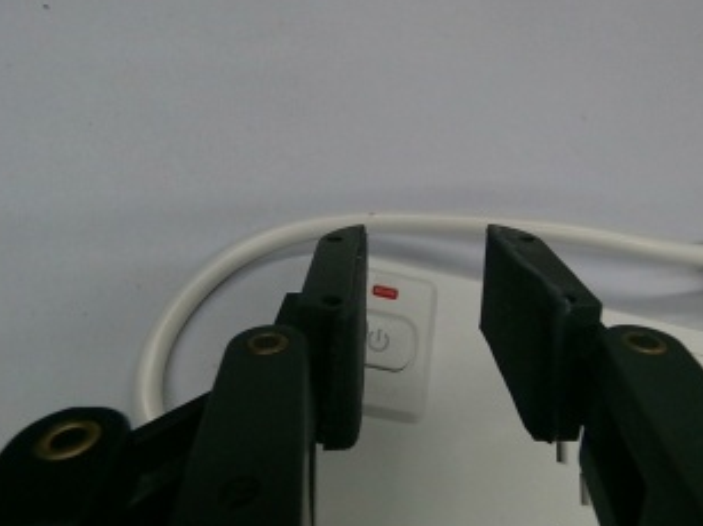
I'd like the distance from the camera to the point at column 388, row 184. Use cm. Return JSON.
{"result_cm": 18.2}
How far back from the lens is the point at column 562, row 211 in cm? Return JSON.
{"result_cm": 18.8}
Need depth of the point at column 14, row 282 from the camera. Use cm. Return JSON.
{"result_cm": 15.1}
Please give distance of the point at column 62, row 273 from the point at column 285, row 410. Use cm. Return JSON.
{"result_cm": 12.1}
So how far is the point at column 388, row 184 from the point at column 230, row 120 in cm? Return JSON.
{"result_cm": 6.2}
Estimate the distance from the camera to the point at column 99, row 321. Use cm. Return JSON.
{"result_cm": 14.9}
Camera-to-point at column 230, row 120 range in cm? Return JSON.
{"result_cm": 18.4}
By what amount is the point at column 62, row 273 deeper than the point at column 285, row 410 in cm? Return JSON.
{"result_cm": 9.3}
